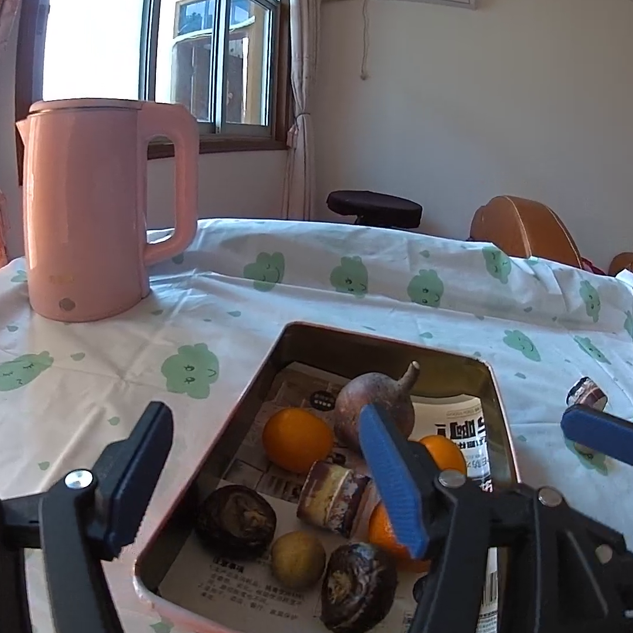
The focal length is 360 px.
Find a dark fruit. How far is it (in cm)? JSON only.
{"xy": [234, 522], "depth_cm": 13.6}
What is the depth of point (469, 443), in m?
0.19
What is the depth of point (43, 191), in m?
0.27
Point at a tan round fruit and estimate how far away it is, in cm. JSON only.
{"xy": [299, 557], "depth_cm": 12.3}
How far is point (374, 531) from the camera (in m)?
0.13
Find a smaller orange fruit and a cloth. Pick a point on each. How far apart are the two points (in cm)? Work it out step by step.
Smaller orange fruit: pixel (296, 438), depth ~ 17.7 cm
Cloth: pixel (6, 398), depth ~ 21.6 cm
Gap across the image ~ 21.3 cm
Depth gap = 21.6 - 17.7 = 3.9 cm
Straight-line distance = sqrt(gap across the image**2 + depth gap**2) = sqrt(21.3**2 + 3.9**2) = 21.7 cm
